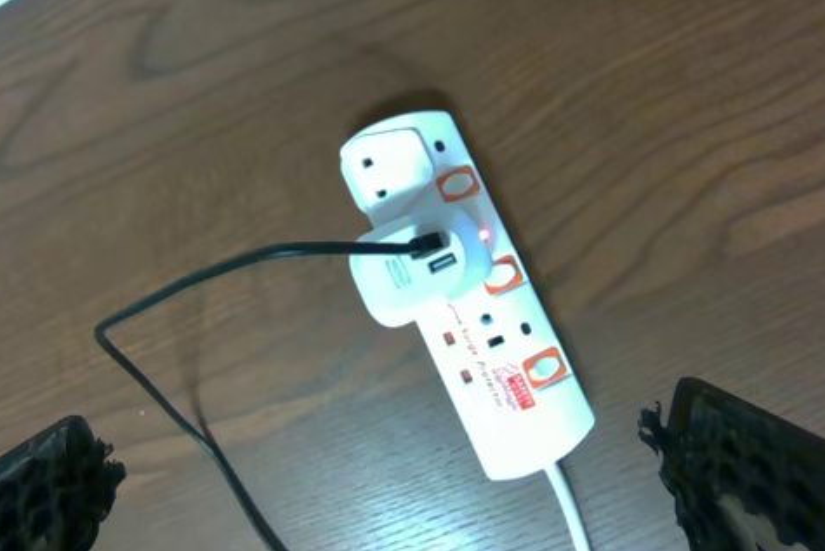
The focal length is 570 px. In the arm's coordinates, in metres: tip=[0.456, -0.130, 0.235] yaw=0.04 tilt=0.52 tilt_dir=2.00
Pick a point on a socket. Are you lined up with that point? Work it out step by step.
Socket: pixel (462, 305)
Spot straight below the gripper: (449, 324)
Gap right in the picture ≈ 0.007 m
Gap up in the picture ≈ 0.011 m
Picture right, in the arm's axes = (cos(yaw), sin(yaw)) = (cos(0.04), sin(0.04)) = (0.999, 0.040)
Picture up, in the arm's axes = (-sin(yaw), cos(yaw)) = (-0.040, 0.999)
Move = gap right * picture right + gap up * picture up = 0.007 * (0.999, 0.040) + 0.011 * (-0.040, 0.999) = (0.007, 0.011) m
Goal = tip + move = (0.456, -0.130) + (0.007, 0.011) = (0.463, -0.119) m
Distance to move = sqrt(0.007^2 + 0.011^2) = 0.013 m
Lined up (within 0.02 m)? 0.013 < 0.02, so yes
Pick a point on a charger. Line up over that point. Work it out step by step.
Charger: pixel (409, 278)
Spot straight below the gripper: (449, 324)
Gap right in the picture ≈ -0.017 m
Gap up in the picture ≈ 0.025 m
Picture right, in the arm's axes = (cos(yaw), sin(yaw)) = (cos(0.04), sin(0.04)) = (0.999, 0.040)
Picture up, in the arm's axes = (-sin(yaw), cos(yaw)) = (-0.040, 0.999)
Move = gap right * picture right + gap up * picture up = -0.017 * (0.999, 0.040) + 0.025 * (-0.040, 0.999) = (-0.018, 0.024) m
Goal = tip + move = (0.456, -0.130) + (-0.018, 0.024) = (0.438, -0.106) m
Distance to move = sqrt((-0.018)^2 + 0.024^2) = 0.030 m
Lined up already (within 0.02 m)? 0.030 >= 0.02, so no
